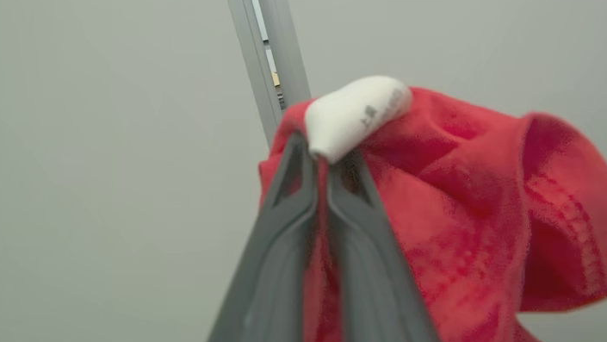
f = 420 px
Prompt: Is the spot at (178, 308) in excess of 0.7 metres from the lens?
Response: Nope.

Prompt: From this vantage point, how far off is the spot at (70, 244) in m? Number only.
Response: 0.477

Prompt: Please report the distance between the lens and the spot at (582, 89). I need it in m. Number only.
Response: 0.651

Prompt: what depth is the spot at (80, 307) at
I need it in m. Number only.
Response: 0.497

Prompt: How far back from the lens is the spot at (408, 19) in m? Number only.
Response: 0.531

